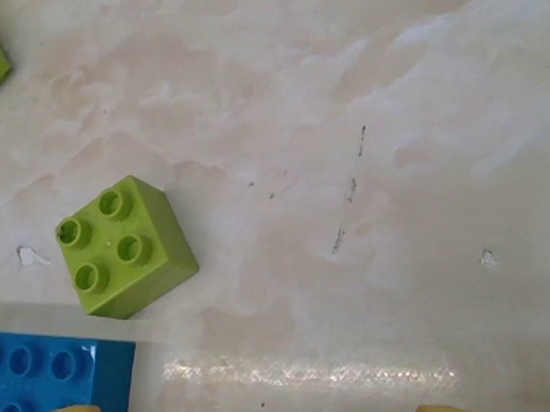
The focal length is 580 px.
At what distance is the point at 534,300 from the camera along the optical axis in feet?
0.469

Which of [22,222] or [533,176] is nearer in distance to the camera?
[533,176]

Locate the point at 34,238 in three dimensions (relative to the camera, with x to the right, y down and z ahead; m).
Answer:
(-0.087, 0.012, 0.205)

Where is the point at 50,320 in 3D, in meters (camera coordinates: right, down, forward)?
(-0.077, 0.039, 0.193)

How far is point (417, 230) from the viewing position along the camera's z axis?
15.8 centimetres

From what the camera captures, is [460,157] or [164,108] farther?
[164,108]

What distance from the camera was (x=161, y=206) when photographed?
0.591 ft

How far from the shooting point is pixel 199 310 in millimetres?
174

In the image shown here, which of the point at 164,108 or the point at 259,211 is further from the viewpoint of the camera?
the point at 164,108

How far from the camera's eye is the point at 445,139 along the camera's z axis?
0.161 m

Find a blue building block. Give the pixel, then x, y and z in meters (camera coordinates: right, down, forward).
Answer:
(21, 380), at (-0.075, 0.052, 0.167)

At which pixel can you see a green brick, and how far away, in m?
(126,247), 0.166 m

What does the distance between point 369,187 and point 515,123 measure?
4.2cm

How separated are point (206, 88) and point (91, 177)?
52 mm

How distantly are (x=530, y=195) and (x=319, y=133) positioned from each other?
61 mm

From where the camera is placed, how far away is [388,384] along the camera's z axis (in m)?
0.149

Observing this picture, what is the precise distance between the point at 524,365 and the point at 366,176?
0.064 meters

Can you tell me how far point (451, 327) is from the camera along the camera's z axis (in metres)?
0.148

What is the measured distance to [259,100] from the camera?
0.186 metres
